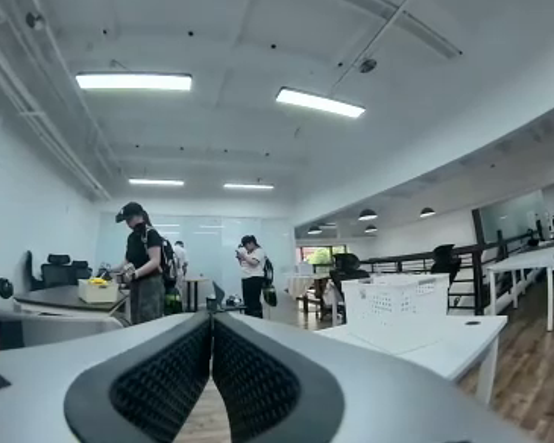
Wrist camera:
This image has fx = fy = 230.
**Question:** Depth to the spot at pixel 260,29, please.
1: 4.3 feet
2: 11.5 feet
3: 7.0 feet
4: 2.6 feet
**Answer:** 3: 7.0 feet

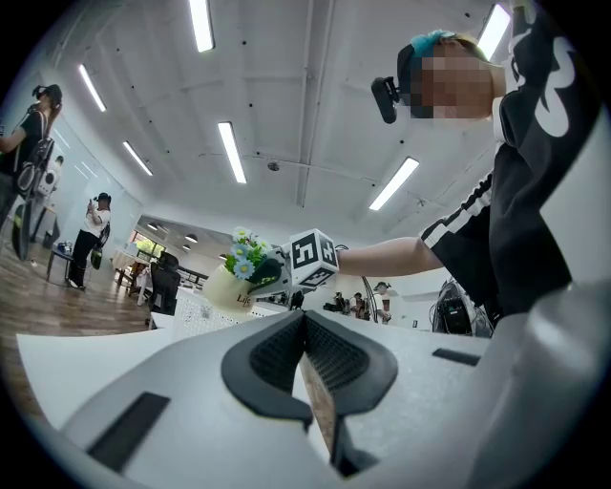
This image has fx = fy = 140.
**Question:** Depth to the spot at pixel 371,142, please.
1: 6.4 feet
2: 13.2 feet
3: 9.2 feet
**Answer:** 1: 6.4 feet

